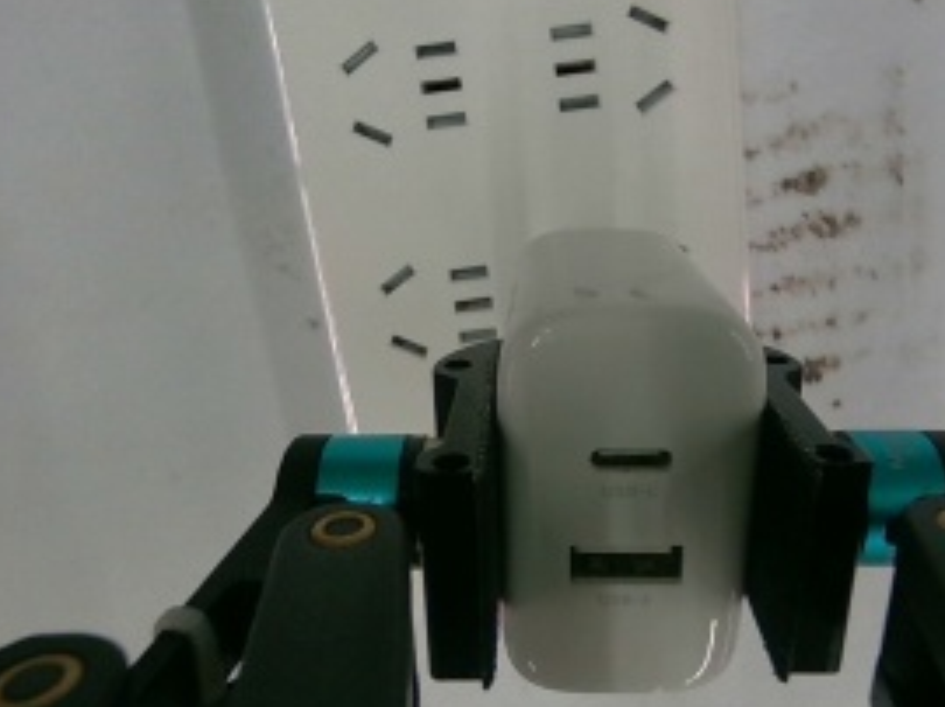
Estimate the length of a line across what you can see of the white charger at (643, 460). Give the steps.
True span ≈ 2.9 cm
Endpoints: (505, 460), (754, 460)
Span in the image = 754 - 505 = 249 px
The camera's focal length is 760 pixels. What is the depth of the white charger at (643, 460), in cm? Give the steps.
Depth = focal length × true span / span in the image = 760 × 2.9 / 249 = 8.9 cm
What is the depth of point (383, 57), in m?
0.141
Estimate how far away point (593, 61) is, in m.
0.142
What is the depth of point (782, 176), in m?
0.176
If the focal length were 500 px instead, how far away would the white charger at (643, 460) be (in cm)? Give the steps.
Depth = focal length × true span / span in the image = 500 × 2.9 / 249 = 5.8 cm
